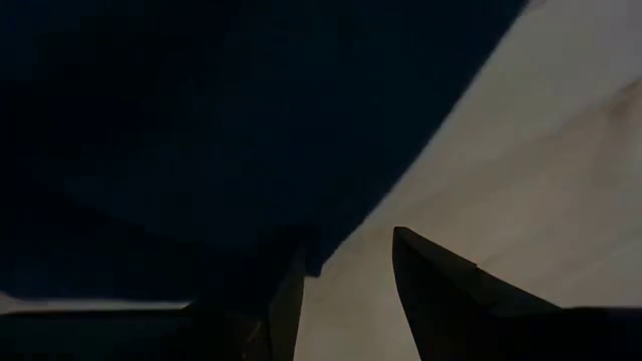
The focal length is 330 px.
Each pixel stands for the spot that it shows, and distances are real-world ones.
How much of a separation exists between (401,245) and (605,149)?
113mm

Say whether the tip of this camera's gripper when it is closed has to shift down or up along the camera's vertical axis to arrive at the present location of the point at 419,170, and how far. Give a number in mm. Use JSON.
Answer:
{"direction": "up", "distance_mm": 24}

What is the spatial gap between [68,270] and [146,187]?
0.131 feet

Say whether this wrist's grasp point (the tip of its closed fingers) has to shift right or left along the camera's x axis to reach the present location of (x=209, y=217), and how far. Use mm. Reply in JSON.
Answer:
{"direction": "left", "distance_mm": 49}

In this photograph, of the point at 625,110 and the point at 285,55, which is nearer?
the point at 285,55

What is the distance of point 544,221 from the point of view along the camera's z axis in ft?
0.481

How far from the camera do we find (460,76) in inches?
4.35

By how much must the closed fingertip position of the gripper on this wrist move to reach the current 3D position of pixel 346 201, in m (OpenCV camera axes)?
(-0.002, -0.013, 0.010)

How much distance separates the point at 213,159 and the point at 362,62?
57 mm

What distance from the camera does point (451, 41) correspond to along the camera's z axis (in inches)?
4.14

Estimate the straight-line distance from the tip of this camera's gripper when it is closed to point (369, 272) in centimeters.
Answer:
3.2

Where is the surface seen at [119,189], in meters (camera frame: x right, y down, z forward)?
(-0.064, 0.001, 0.101)

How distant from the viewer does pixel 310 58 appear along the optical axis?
0.099m

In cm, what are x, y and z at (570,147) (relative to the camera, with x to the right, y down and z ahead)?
(10.2, -1.5, 13.3)

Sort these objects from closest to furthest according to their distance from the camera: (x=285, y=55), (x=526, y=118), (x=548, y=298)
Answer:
(x=285, y=55)
(x=526, y=118)
(x=548, y=298)

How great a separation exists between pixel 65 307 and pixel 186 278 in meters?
0.041

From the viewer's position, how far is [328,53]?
9.9 cm

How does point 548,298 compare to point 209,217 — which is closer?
point 209,217

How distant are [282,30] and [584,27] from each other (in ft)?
0.349

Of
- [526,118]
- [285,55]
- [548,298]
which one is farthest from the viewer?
[548,298]

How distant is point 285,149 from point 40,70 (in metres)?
0.070

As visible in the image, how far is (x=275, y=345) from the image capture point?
6.6 cm

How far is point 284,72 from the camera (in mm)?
99

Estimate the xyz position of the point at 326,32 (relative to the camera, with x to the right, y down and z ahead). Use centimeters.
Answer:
(0.1, -4.5, 9.7)

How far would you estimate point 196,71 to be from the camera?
0.094 meters

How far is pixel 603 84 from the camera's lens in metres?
0.125
